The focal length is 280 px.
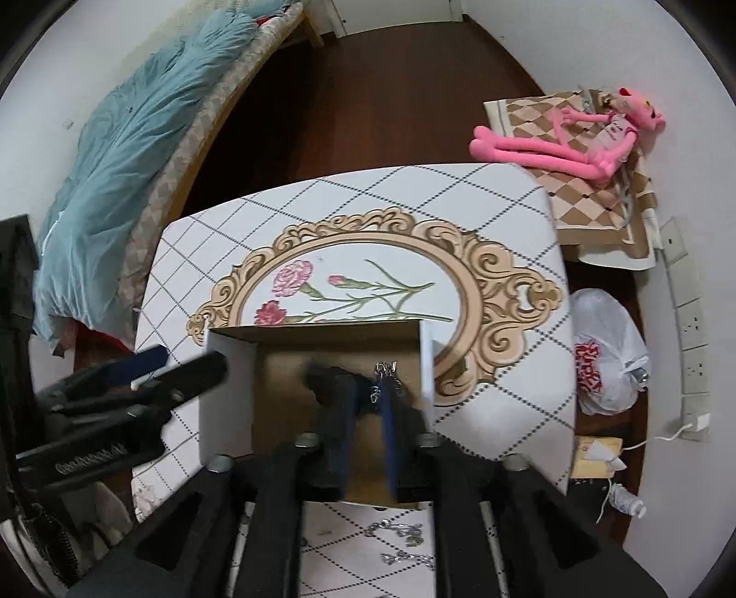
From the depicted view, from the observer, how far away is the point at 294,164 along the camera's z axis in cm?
95.3

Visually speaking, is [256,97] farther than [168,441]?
Yes

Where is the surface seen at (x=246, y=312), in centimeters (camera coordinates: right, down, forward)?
(-12.9, 0.0, 28.6)

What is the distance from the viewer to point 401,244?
0.258 m

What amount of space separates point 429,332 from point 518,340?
10.1cm

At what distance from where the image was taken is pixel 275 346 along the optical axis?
26.0cm

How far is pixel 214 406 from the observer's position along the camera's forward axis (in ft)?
0.665

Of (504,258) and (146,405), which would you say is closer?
(146,405)

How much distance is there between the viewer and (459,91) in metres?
0.866

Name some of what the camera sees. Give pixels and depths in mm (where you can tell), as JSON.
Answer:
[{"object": "plastic bag", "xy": [607, 354], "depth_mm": 382}, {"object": "silver chain", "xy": [385, 367]}, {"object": "dark watch", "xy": [322, 373], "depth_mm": 194}, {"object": "bed", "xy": [129, 147]}, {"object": "pink plush toy", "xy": [566, 138], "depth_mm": 449}]

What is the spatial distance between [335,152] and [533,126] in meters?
0.687

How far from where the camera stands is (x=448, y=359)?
221 millimetres

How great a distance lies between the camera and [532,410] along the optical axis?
190 mm

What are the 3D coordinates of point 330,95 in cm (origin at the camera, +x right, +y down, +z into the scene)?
(-17.1, -102.8, 104.8)

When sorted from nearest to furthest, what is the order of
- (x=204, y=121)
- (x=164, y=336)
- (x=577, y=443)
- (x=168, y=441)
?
(x=168, y=441) → (x=164, y=336) → (x=577, y=443) → (x=204, y=121)

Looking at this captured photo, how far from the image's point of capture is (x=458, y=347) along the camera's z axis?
0.726ft

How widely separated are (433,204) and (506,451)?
23.4 cm

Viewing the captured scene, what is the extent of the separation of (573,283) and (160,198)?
976mm
